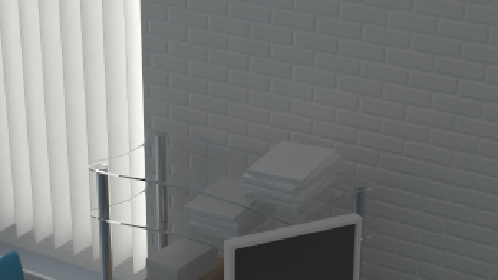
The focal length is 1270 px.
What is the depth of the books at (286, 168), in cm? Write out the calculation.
Endpoints: (244, 176), (339, 157)
True span: about 30.9 cm
Span in the image = sqrt((339 - 244)^2 + (176 - 157)^2) = 97 px
Distance from the camera = focal length * true span / span in the image = 1270 * 30.9 / 97 = 404.6 cm
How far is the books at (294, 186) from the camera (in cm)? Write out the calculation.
Endpoints: (242, 179), (335, 176)
True span: about 29.8 cm
Span in the image = sqrt((335 - 242)^2 + (179 - 176)^2) = 93 px
Distance from the camera = focal length * true span / span in the image = 1270 * 29.8 / 93 = 406.9 cm
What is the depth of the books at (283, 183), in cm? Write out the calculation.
Endpoints: (242, 175), (313, 184)
True span: about 23.2 cm
Span in the image = sqrt((313 - 242)^2 + (184 - 175)^2) = 72 px
Distance from the camera = focal length * true span / span in the image = 1270 * 23.2 / 72 = 409.2 cm
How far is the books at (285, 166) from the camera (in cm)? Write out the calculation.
Endpoints: (243, 175), (338, 155)
True span: about 31.1 cm
Span in the image = sqrt((338 - 243)^2 + (175 - 155)^2) = 97 px
Distance from the camera = focal length * true span / span in the image = 1270 * 31.1 / 97 = 407.2 cm
